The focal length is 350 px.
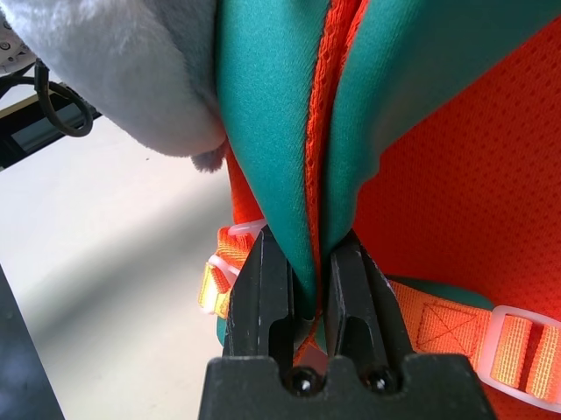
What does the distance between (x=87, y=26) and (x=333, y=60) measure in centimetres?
5.7

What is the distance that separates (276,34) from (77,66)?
0.161 ft

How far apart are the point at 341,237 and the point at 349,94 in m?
0.04

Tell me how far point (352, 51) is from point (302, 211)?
0.04 meters

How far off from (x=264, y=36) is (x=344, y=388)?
7.7 centimetres

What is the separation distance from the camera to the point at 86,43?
0.08 metres

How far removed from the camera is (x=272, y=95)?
83 mm

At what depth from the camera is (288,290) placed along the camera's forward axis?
88mm

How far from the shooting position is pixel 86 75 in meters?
0.09

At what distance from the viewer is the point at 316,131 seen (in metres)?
0.08

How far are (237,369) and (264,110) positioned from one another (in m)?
0.06

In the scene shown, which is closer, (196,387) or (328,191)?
(328,191)

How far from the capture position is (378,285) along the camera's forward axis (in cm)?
8.9

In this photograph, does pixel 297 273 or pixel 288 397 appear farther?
pixel 297 273

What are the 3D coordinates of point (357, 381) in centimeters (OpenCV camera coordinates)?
(1.5, 3.1, 6.2)

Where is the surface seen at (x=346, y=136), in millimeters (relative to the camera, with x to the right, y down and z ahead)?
(17, -17, 81)

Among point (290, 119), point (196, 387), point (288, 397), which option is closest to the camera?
point (288, 397)

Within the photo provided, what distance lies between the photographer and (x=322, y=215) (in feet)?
0.31

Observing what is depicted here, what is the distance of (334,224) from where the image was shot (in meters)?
0.09

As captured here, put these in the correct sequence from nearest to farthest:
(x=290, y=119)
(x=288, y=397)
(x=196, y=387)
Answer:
(x=288, y=397) → (x=290, y=119) → (x=196, y=387)

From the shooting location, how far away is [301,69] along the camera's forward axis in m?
0.08

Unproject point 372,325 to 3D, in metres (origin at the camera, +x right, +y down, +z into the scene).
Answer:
(0.021, 0.026, 0.077)

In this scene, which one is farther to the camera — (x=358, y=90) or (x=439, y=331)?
(x=439, y=331)
